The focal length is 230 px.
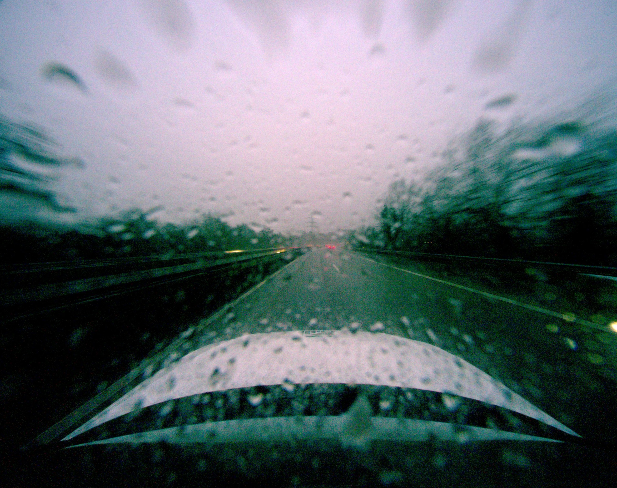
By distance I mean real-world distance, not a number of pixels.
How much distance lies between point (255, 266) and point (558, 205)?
17851mm

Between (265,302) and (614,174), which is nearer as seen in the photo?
(265,302)

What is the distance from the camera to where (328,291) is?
24.7 feet

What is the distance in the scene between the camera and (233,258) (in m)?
10.5

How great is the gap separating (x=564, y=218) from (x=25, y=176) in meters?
31.9

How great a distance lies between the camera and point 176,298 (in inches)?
276

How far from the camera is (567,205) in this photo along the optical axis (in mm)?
12951

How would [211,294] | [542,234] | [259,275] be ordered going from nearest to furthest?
[211,294] < [259,275] < [542,234]

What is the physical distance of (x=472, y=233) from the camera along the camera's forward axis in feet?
84.3

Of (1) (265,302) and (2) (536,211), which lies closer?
(1) (265,302)

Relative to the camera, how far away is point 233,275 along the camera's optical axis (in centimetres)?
1048

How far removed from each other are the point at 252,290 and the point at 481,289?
754 cm

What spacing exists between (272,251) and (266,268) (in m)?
4.87

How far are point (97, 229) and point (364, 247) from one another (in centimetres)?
4271

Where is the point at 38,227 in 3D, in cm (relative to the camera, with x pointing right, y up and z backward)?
(-2109, 116, -1775)

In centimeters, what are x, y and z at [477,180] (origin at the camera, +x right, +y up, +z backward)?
(1419, 530, -1985)

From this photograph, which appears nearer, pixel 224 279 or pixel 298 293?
pixel 298 293

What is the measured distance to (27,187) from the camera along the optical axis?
1683 centimetres

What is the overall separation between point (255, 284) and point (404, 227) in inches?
1315

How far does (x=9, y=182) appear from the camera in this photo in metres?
14.8

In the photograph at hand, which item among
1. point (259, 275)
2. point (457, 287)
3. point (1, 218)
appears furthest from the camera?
point (1, 218)

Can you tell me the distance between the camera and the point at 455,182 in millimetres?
21227

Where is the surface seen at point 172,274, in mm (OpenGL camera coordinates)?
(-4101, -908, -6729)
